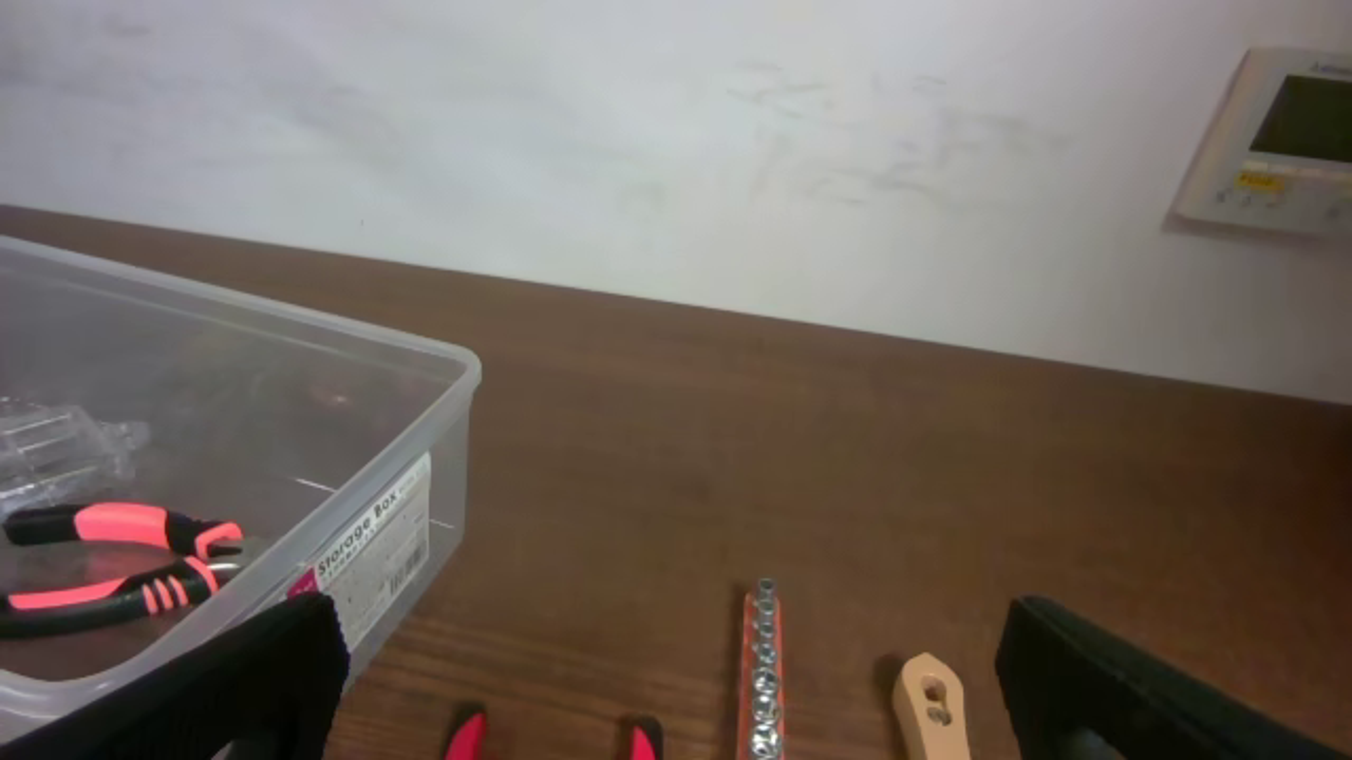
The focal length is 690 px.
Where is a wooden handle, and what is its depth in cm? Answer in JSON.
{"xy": [926, 695], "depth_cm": 28.5}
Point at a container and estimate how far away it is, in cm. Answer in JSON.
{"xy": [298, 404], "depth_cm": 34.2}
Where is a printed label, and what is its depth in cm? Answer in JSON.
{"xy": [372, 558], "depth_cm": 24.5}
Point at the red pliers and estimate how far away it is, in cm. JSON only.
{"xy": [58, 611], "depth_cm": 25.9}
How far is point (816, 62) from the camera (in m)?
0.523
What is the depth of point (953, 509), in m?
0.408
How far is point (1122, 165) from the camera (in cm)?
53.2
